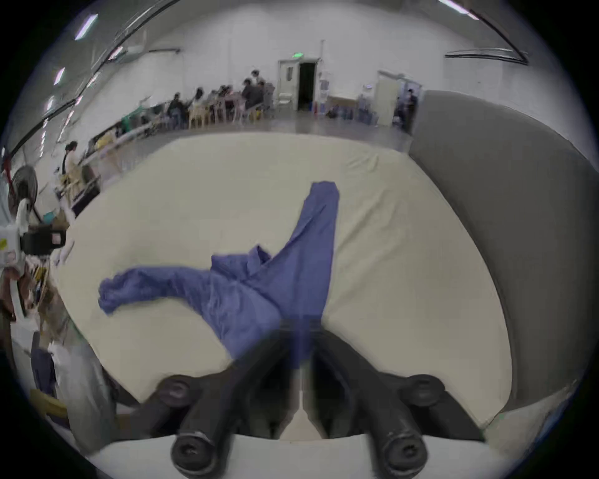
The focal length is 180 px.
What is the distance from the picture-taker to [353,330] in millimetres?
275

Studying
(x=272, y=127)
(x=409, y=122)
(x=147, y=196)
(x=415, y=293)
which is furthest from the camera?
(x=409, y=122)

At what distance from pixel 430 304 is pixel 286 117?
574.0cm

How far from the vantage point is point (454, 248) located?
41.0 centimetres

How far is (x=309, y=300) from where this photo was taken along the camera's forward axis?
0.30 meters

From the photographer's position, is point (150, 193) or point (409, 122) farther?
point (409, 122)

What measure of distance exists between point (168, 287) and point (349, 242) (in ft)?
1.38

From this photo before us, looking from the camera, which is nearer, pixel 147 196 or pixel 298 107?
pixel 147 196

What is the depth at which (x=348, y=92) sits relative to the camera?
4.66 meters

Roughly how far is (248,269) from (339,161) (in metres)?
0.68

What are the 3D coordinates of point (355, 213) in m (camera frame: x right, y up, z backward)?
(0.163, 0.076, -0.497)

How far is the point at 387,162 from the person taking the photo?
2.755ft

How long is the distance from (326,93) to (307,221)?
6643 millimetres

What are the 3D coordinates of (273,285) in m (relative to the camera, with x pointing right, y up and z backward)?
(-0.047, -0.082, -0.311)

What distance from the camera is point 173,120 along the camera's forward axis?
393.2 centimetres

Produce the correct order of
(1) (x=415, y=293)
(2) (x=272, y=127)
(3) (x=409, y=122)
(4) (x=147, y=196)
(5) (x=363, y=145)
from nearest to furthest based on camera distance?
(1) (x=415, y=293) < (4) (x=147, y=196) < (5) (x=363, y=145) < (2) (x=272, y=127) < (3) (x=409, y=122)

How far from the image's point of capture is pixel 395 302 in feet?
1.01

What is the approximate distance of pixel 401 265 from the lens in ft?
1.22

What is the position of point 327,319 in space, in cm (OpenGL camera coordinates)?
(4.9, -14.0, -29.1)

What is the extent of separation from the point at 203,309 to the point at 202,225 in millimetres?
258

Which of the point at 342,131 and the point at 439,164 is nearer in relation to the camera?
the point at 439,164

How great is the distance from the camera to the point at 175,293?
29.0 centimetres

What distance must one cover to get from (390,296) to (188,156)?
3.809 feet
